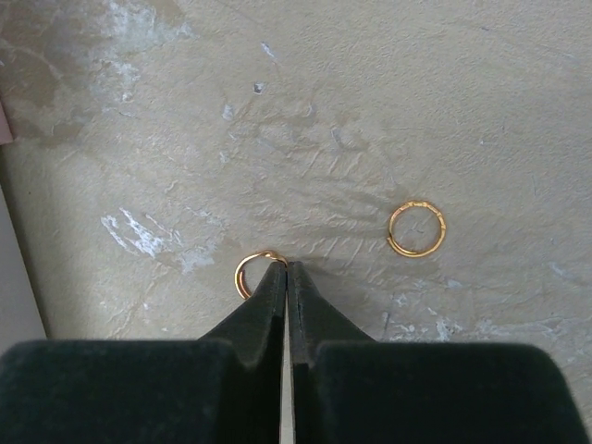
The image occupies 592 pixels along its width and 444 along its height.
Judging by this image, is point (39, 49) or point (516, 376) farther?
point (39, 49)

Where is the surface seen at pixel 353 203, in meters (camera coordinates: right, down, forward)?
(0.021, -0.007, 0.148)

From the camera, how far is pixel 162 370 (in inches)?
1.26

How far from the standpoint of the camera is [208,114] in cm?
14.5

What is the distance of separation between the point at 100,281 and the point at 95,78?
0.08 meters

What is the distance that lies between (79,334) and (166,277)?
0.04 m

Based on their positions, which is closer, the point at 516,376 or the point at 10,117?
the point at 516,376

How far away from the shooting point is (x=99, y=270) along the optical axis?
0.15 meters

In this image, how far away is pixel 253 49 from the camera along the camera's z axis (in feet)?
0.46

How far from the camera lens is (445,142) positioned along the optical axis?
0.472 feet

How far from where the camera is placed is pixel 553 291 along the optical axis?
0.15 meters

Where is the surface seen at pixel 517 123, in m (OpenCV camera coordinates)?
(0.078, -0.035, 0.142)

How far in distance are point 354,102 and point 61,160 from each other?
11.1cm

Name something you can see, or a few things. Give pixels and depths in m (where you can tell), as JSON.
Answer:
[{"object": "mottled beige tabletop", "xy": [493, 111], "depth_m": 0.142}, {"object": "thin gold wire ring", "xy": [258, 274]}]

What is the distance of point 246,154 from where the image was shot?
0.15m

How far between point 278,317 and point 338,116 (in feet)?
0.27

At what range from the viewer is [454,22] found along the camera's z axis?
13.8 cm
